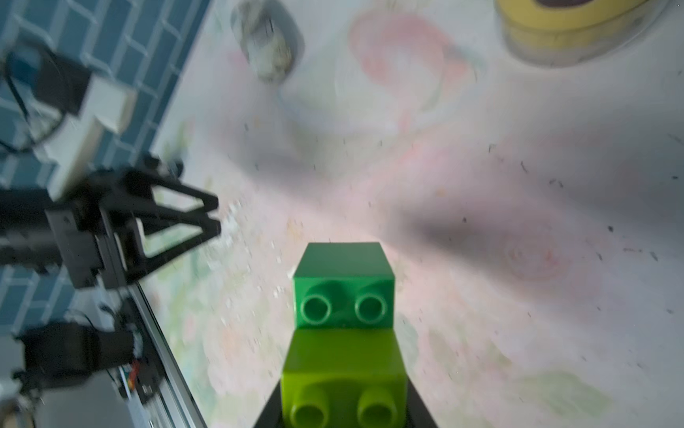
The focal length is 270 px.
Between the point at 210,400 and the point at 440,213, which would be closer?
the point at 440,213

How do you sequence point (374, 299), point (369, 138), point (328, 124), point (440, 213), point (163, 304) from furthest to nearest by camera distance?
point (163, 304) → point (328, 124) → point (369, 138) → point (440, 213) → point (374, 299)

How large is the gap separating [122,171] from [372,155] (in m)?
0.234

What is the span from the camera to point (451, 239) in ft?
0.810

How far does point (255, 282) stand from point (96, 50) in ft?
1.723

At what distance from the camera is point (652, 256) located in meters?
0.181

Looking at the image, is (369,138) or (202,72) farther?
(202,72)

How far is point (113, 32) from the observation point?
513 millimetres

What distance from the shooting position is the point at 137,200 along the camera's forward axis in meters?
0.198

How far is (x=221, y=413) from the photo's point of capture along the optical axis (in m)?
0.346

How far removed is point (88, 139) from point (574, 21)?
1.104 feet

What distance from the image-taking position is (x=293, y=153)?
368 mm

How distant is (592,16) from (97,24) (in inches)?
28.04

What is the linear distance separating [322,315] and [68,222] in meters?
0.213

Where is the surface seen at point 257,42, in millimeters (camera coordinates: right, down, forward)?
(-122, -229, 394)

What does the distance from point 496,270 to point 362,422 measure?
206 mm

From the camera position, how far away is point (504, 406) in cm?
20.3

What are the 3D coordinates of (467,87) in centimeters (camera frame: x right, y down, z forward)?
(12.2, -11.4, 26.8)

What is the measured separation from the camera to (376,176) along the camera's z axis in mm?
298

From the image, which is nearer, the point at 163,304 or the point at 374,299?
the point at 374,299

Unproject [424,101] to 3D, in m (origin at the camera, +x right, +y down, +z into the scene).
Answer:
(0.087, -0.110, 0.288)

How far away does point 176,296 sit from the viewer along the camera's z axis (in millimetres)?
444

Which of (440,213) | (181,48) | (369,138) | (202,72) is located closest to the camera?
(440,213)
